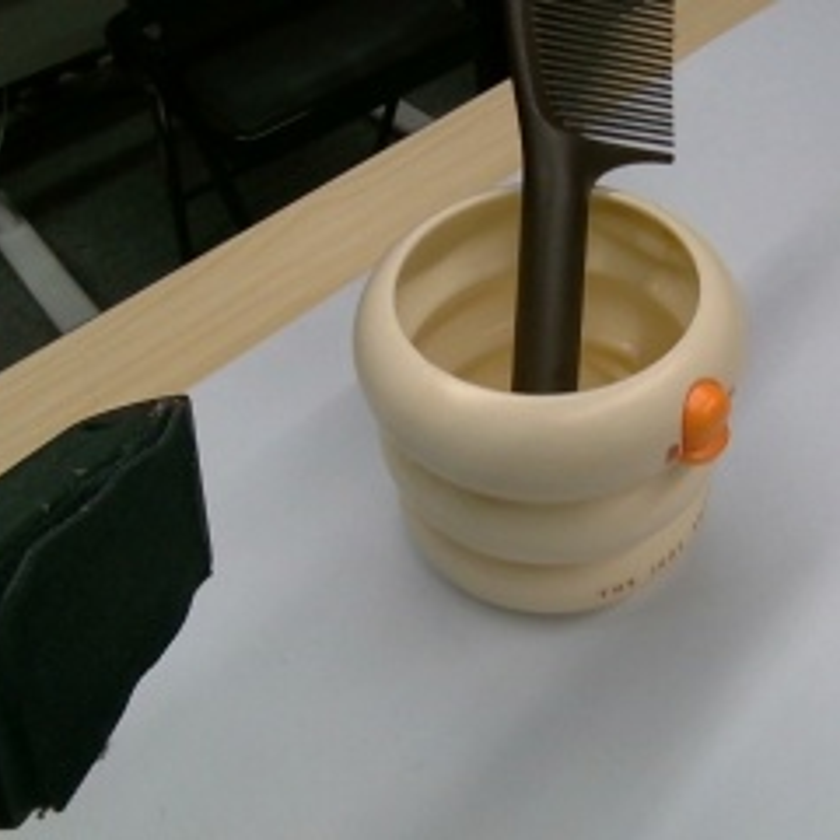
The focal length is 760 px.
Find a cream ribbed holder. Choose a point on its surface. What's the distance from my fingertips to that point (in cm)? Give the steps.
Where the fingertips would meet: at (589, 433), depth ≈ 11.2 cm
Cream ribbed holder: at (551, 481), depth ≈ 17.7 cm
Ahead = object depth − fingertip depth = 17.7 − 11.2 = 6.5 cm
Right of the fingertips ≈ -0.3 cm
Down from the fingertips ≈ 1.2 cm
Straight-line distance = √(ahead² + right² + down²) = √(6.5² + (-0.3)² + 1.2²) = 6.6 cm
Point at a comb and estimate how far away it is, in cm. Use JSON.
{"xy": [589, 43], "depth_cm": 20.3}
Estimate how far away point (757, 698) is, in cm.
22.2
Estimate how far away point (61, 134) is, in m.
1.661
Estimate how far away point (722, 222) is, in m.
0.356
